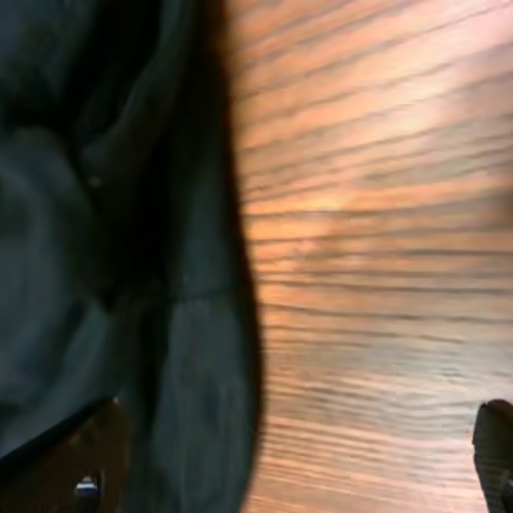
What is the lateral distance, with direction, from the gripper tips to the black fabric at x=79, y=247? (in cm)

8.5 left

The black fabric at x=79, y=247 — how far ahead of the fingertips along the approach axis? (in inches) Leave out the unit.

3.5

